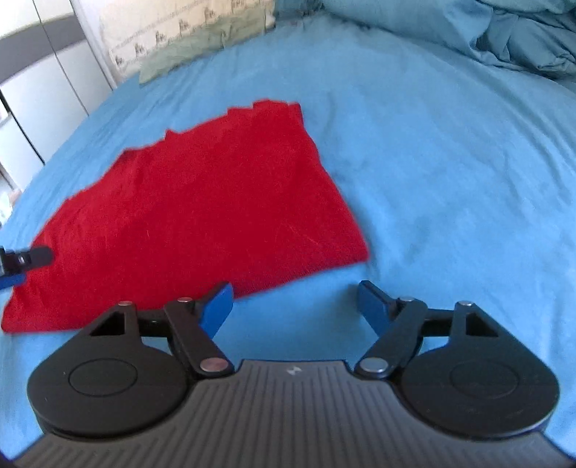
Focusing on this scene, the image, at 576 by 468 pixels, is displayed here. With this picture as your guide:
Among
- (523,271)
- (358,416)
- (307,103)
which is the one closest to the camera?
(358,416)

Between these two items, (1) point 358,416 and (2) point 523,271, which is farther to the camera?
(2) point 523,271

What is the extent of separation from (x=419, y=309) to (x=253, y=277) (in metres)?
0.115

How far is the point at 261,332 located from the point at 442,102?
0.995ft

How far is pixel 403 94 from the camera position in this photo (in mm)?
283

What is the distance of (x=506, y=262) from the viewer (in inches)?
5.13

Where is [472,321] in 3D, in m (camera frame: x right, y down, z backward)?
(0.063, 0.030, -0.073)

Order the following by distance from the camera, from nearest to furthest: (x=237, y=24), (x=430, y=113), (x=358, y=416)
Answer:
(x=358, y=416), (x=430, y=113), (x=237, y=24)

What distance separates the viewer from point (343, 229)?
0.178 metres

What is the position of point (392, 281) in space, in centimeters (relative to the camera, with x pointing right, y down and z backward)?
(6.3, 2.9, -15.3)

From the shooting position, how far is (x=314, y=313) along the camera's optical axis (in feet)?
0.506

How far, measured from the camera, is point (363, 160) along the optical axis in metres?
0.232

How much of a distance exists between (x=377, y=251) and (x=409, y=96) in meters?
0.230

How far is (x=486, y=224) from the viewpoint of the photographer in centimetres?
15.2

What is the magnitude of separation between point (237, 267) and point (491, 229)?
18.0 cm

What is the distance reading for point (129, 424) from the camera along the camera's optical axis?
0.121 ft

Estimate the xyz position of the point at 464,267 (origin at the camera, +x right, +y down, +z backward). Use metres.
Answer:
(0.109, 0.021, -0.141)

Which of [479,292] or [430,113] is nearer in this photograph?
[479,292]

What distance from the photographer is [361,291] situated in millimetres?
138

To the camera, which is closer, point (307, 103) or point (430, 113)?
point (430, 113)

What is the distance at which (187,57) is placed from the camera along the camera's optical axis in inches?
33.16

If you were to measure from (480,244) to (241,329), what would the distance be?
0.543 ft

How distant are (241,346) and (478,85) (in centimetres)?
39.8
